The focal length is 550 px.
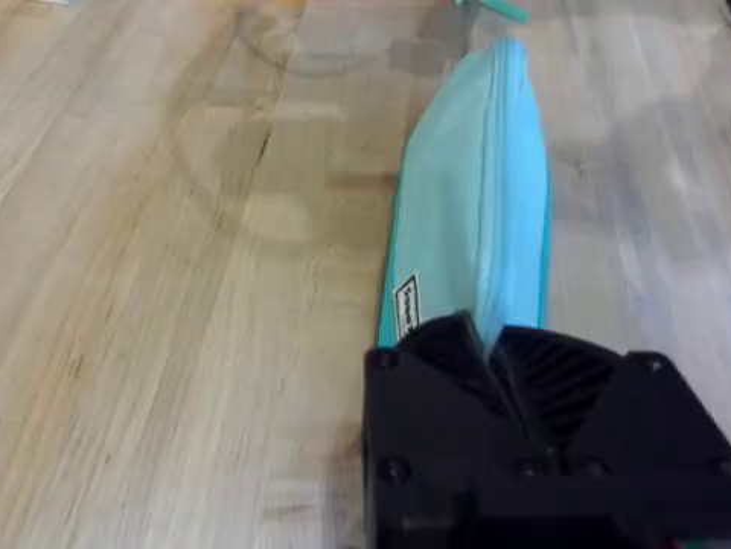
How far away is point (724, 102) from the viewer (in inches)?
16.86

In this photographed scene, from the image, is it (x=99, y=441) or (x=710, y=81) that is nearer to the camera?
(x=99, y=441)

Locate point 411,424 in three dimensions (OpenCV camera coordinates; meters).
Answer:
(0.010, 0.032, 0.119)

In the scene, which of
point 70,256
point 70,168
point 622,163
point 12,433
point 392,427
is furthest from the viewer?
point 622,163

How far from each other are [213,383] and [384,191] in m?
0.16

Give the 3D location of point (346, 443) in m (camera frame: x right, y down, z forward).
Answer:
(-0.009, 0.079, 0.259)

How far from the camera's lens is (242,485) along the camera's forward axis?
0.24 m

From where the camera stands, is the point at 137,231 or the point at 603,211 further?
the point at 603,211

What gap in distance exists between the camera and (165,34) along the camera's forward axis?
0.42 metres

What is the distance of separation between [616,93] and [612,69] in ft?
0.10

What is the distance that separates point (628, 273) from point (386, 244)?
0.470 feet

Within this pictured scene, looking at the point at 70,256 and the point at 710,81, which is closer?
the point at 70,256

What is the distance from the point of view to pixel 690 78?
44.1cm

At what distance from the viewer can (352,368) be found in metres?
0.28

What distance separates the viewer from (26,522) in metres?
0.23

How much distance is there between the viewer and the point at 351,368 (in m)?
0.28

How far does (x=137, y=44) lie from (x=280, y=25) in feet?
0.36

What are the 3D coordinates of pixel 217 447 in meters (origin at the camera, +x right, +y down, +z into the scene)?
(-0.068, 0.080, 0.253)

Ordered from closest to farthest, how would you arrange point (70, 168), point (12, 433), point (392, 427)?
point (392, 427), point (12, 433), point (70, 168)

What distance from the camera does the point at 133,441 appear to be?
252 mm

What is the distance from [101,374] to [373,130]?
0.23 metres

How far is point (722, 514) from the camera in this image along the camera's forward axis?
0.09 metres

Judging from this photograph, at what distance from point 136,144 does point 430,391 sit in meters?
0.30
